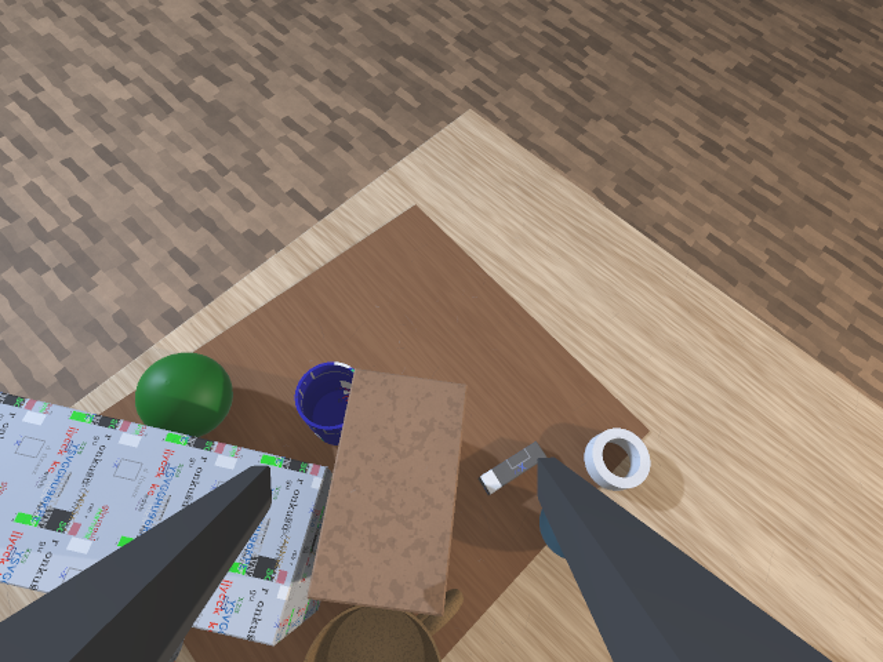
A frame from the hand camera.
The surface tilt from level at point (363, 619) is 0 deg.
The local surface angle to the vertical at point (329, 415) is 90 deg.
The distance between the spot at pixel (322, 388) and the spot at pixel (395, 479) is 21.8 cm.
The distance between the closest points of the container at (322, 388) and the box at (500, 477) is 10.1 cm.
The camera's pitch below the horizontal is 65 deg.
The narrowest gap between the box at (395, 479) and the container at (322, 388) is 1.7 cm.
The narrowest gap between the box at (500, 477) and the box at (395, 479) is 3.8 cm.
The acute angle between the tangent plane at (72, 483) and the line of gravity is 90 deg.
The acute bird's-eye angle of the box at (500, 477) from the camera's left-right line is 31 deg.
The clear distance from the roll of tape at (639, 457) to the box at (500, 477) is 3.6 cm.
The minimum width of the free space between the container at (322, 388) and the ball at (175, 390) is 5.7 cm.
